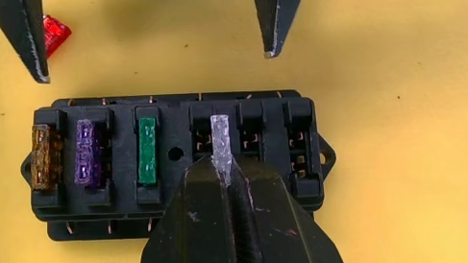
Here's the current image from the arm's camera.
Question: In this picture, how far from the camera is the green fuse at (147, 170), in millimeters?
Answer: about 111 mm

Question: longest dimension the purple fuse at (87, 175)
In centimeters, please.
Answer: about 2 cm

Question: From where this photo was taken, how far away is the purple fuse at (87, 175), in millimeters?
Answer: about 108 mm

